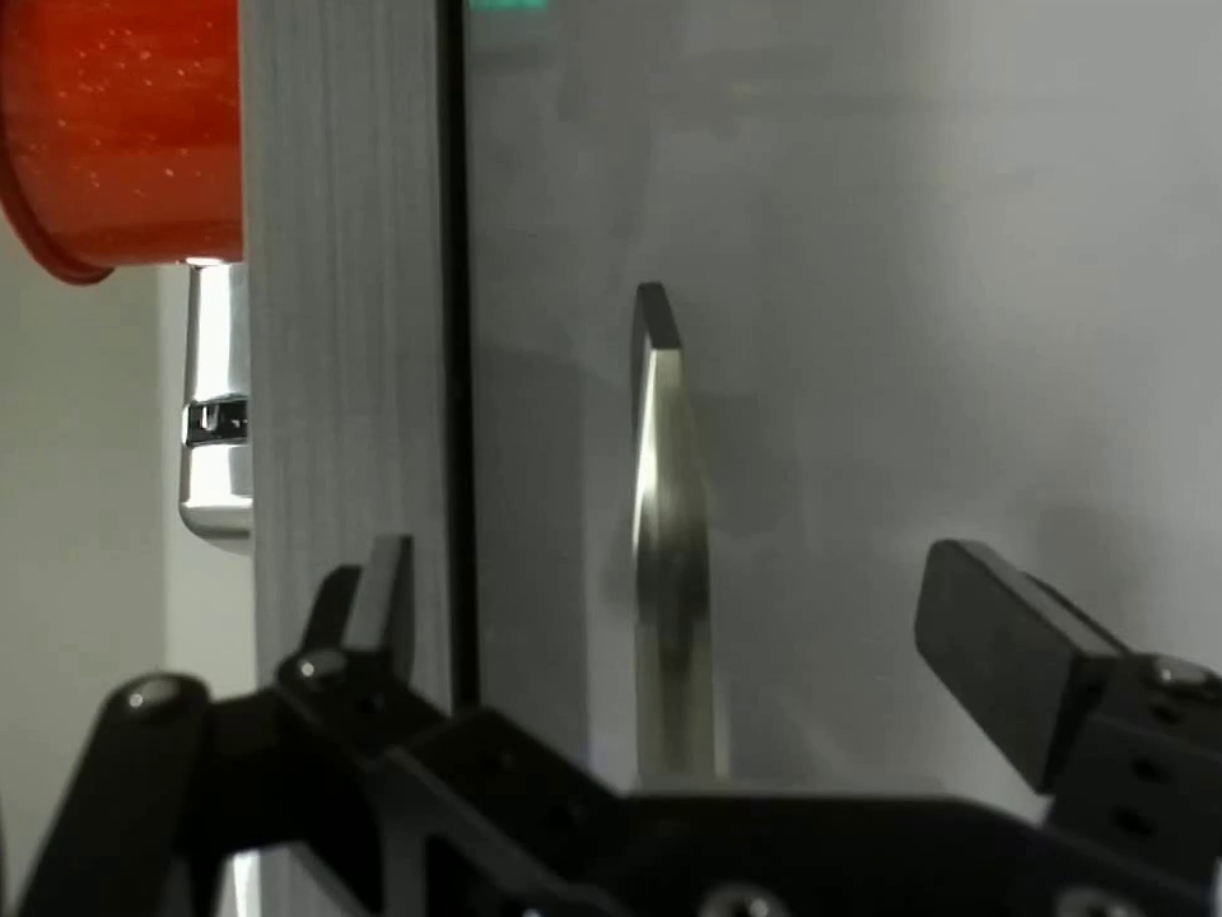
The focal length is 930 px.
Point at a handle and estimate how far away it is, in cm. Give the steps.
Location: (670, 547)
Endpoints: (633, 534), (707, 531)
Span in the image = sqrt((707 - 633)^2 + (534 - 531)^2) = 74 px
True span: about 1.4 cm
Depth = focal length * true span / span in the image = 930 * 1.4 / 74 = 17.6 cm
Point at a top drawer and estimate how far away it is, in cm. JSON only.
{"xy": [806, 406], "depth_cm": 19.9}
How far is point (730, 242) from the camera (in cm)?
20.0
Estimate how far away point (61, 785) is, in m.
0.863
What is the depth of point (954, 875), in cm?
8.6
